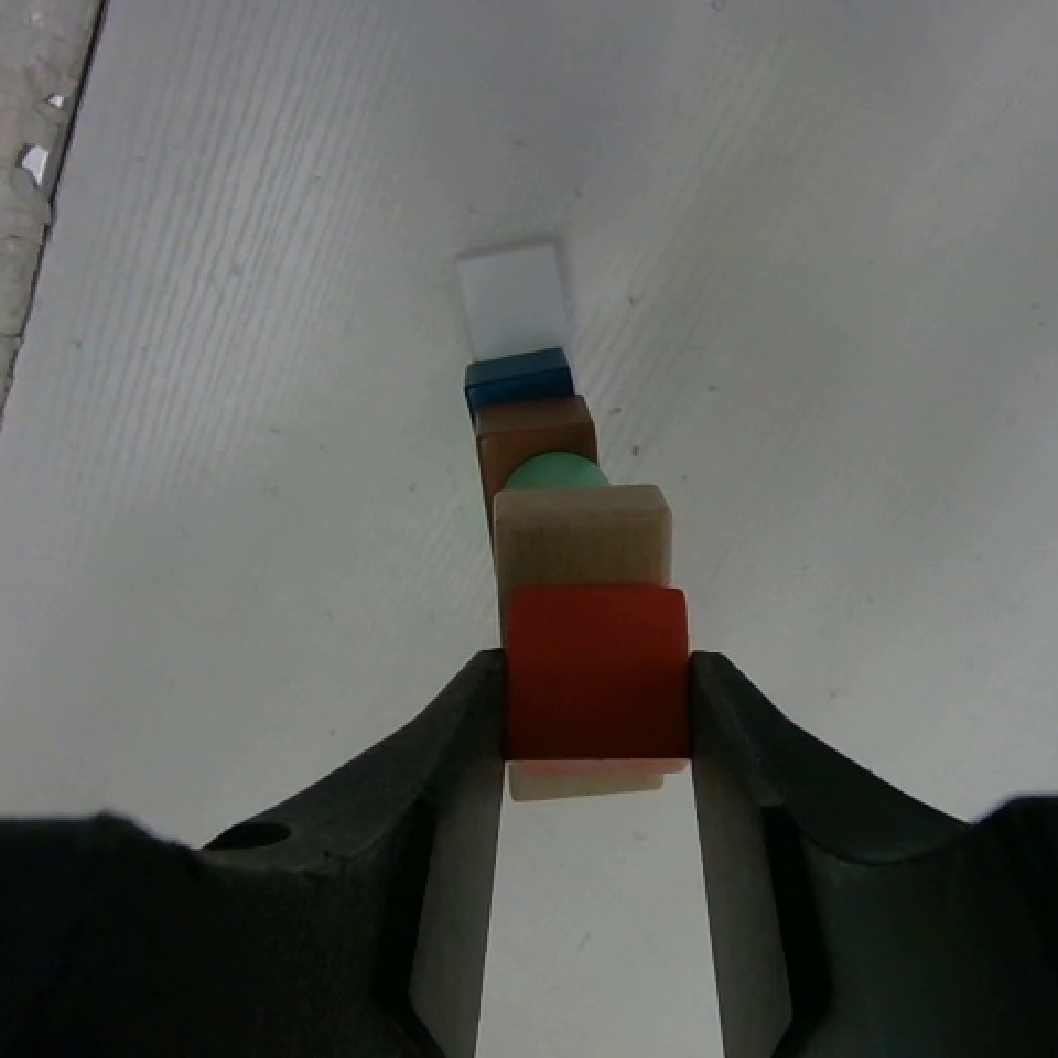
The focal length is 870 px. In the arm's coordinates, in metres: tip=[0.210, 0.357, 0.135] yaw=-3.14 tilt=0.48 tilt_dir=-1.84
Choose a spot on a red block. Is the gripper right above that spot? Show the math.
Red block: pixel (596, 640)
Going straight down, the gripper lands at: (604, 647)
Gap right in the image ≈ -0.002 m
Gap up in the image ≈ 0.004 m
Image right, in the arm's axes = (cos(yaw), sin(yaw)) = (cos(-3.14), sin(-3.14)) = (-1.000, -0.002)
Image up, in the arm's axes = (-sin(yaw), cos(yaw)) = (0.002, -1.000)
Move = gap right * image right + gap up * image up = -0.002 * (-1.000, -0.002) + 0.004 * (0.002, -1.000) = (0.002, -0.004) m
Goal = tip + move = (0.210, 0.357) + (0.002, -0.004) = (0.212, 0.353) m
Length of the move = sqrt(0.002^2 + (-0.004)^2) = 0.004 m
Lined up (within 0.02 m)? 0.004 < 0.02, so yes
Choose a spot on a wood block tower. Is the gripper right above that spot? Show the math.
Wood block tower: pixel (543, 441)
Going straight down, the gripper lands at: (604, 647)
Gap right in the image ≈ -0.005 m
Gap up in the image ≈ 0.012 m
Image right, in the arm's axes = (cos(yaw), sin(yaw)) = (cos(-3.14), sin(-3.14)) = (-1.000, -0.002)
Image up, in the arm's axes = (-sin(yaw), cos(yaw)) = (0.002, -1.000)
Move = gap right * image right + gap up * image up = -0.005 * (-1.000, -0.002) + 0.012 * (0.002, -1.000) = (0.005, -0.012) m
Goal = tip + move = (0.210, 0.357) + (0.005, -0.012) = (0.215, 0.345) m
Length of the move = sqrt(0.005^2 + (-0.012)^2) = 0.013 m
Lined up (within 0.02 m)? 0.013 < 0.02, so yes
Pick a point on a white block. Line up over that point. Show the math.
White block: pixel (512, 292)
Going straight down, the gripper lands at: (604, 647)
Gap right in the image ≈ -0.009 m
Gap up in the image ≈ 0.039 m
Image right, in the arm's axes = (cos(yaw), sin(yaw)) = (cos(-3.14), sin(-3.14)) = (-1.000, -0.002)
Image up, in the arm's axes = (-sin(yaw), cos(yaw)) = (0.002, -1.000)
Move = gap right * image right + gap up * image up = -0.009 * (-1.000, -0.002) + 0.039 * (0.002, -1.000) = (0.009, -0.039) m
Goal = tip + move = (0.210, 0.357) + (0.009, -0.039) = (0.219, 0.318) m
Length of the move = sqrt(0.009^2 + (-0.039)^2) = 0.040 m
Lined up before moving (within 0.02 m)? 0.040 >= 0.02, so no
